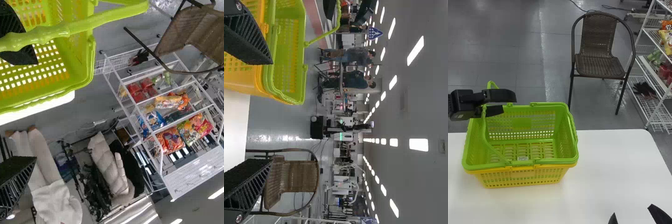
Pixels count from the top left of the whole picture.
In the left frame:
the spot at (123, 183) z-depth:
317 centimeters
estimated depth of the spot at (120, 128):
411 centimeters
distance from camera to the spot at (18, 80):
40 centimeters
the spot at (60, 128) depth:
289 centimeters
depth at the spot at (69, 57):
44 centimeters
